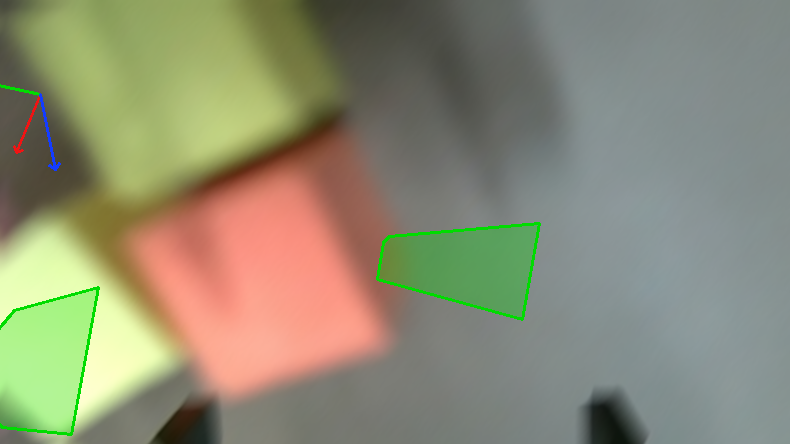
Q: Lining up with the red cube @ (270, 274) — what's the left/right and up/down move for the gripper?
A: 1.4 inches to the left, then 1.3 inches up
